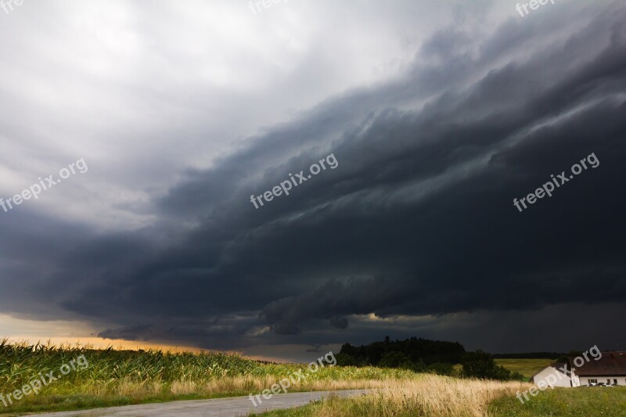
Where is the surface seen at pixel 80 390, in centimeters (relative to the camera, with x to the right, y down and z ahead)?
(-1319, 1028, 2459)

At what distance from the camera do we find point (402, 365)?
78562 mm

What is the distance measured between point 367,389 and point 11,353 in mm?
24230

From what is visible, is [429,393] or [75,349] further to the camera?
[75,349]

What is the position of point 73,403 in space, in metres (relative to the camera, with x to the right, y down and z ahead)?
(-11.06, 8.98, 20.02)

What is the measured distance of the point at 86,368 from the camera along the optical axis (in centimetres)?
2711

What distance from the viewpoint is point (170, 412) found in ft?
55.6

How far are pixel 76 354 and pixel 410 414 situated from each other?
82.4ft

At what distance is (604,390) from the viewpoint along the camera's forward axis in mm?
41312

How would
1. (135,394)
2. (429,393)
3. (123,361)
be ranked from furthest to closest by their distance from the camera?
(123,361) → (135,394) → (429,393)

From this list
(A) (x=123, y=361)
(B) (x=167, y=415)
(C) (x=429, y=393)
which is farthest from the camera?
(A) (x=123, y=361)

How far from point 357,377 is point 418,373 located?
18515 millimetres

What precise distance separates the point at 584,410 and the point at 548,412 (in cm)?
204

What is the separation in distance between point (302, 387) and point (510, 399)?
15.1 meters

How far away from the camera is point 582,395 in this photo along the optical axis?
29.6 metres

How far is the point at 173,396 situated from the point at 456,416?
16.0 metres

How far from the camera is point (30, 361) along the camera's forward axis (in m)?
26.2

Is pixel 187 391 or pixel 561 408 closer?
pixel 561 408

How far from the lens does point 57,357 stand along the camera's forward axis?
94.9 ft

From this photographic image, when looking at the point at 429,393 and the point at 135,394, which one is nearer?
the point at 429,393

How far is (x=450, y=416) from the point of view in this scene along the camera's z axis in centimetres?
1529

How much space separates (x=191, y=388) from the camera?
27.0 m

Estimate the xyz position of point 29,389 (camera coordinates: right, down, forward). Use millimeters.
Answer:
(-14841, 9458, 22719)
